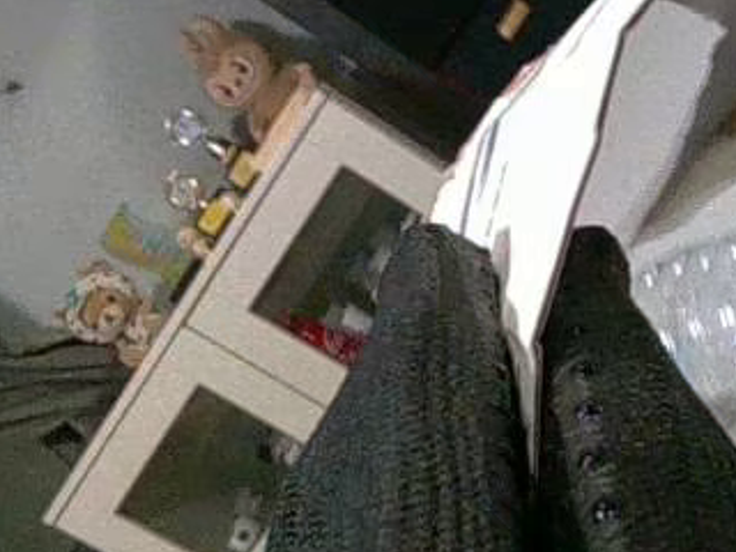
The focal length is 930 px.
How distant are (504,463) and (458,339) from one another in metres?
0.012

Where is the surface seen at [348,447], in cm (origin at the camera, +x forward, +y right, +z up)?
(6.6, -0.1, -1.2)

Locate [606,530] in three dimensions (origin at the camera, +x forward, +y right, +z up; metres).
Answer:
(0.061, 0.015, -0.016)

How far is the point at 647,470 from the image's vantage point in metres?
0.063

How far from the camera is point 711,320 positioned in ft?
0.850

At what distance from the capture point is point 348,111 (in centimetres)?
122.1

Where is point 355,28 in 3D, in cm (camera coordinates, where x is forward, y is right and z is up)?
(111.6, -1.6, 30.0)

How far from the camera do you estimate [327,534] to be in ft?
0.204

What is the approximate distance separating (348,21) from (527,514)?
3.543 feet

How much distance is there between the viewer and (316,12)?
1.155m

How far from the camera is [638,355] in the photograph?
72 mm

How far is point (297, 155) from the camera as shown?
1351 millimetres

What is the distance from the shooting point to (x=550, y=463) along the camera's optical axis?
6.8 centimetres

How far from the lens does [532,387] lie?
71mm

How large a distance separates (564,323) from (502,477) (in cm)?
1.8
